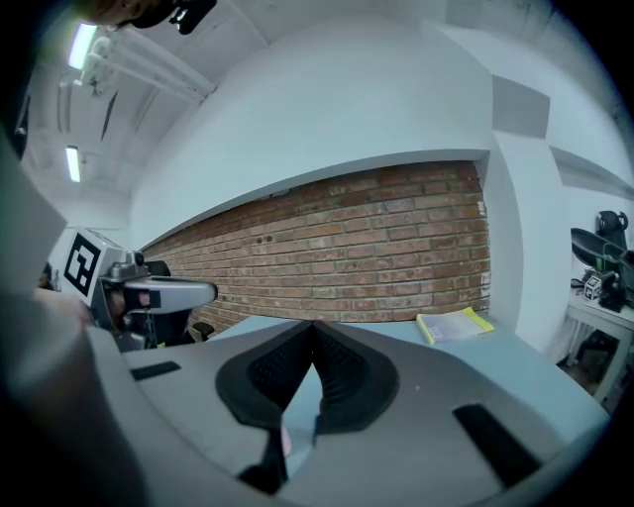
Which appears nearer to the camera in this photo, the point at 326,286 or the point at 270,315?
the point at 326,286

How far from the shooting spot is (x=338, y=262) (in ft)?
2.175

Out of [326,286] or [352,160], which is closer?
[352,160]

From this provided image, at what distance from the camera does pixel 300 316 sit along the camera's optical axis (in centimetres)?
73.2

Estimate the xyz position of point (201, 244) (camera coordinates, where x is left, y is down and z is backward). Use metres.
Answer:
(0.899, -0.035, -1.032)

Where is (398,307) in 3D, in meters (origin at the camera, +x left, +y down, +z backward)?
(-0.365, 0.255, -0.571)

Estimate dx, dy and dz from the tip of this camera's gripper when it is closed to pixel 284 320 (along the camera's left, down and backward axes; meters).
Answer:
(0.149, 0.329, -0.634)

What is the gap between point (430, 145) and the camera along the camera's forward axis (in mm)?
394

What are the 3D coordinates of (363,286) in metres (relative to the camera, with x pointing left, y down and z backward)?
(-0.214, 0.167, -0.625)

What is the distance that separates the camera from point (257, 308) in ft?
2.726

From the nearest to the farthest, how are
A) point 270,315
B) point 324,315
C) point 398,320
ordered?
point 398,320 → point 324,315 → point 270,315

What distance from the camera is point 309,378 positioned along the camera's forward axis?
1.093ft

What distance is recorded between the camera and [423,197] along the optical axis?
529 millimetres

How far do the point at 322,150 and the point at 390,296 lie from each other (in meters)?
0.672

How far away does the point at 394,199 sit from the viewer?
0.573 meters

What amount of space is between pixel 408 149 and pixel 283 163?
50.3 centimetres

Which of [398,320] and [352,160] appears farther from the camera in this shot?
[398,320]

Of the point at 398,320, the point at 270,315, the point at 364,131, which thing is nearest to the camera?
the point at 364,131

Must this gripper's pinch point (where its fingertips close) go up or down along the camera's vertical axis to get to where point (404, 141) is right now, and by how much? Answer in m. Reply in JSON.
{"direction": "up", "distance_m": 0.445}

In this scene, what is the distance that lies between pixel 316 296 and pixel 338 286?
12.0 centimetres

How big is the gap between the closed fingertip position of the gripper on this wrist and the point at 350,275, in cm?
56.8

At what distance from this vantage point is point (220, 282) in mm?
949

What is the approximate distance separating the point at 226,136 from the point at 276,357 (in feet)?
3.894

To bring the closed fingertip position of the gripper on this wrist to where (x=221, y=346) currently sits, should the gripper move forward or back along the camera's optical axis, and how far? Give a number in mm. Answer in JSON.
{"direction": "back", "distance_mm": 47}

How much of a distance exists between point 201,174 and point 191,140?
1.983ft

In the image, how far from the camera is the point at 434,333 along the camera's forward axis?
15.62 inches

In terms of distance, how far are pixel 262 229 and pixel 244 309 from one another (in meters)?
0.528
